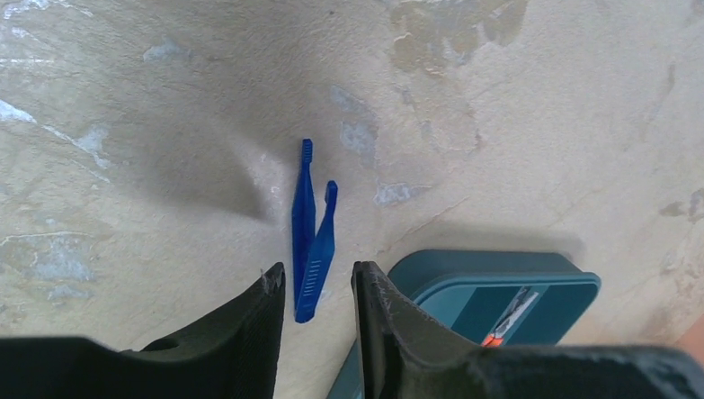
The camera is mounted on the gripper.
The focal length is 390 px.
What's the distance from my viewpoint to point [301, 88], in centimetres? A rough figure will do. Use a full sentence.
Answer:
Point [301, 88] is at a depth of 14 cm.
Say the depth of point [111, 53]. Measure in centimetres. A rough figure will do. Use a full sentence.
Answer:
In camera coordinates, point [111, 53] has a depth of 11 cm.
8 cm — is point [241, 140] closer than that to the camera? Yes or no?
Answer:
No.
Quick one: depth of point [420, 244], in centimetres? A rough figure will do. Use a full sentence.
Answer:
Along the camera's viewing axis, point [420, 244] is 21 cm out.
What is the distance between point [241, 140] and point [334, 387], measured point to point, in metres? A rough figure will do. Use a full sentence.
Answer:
The segment joining point [241, 140] and point [334, 387] has a length of 0.19 m.
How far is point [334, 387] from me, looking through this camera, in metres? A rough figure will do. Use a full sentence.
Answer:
Looking through the camera, point [334, 387] is about 0.25 m away.
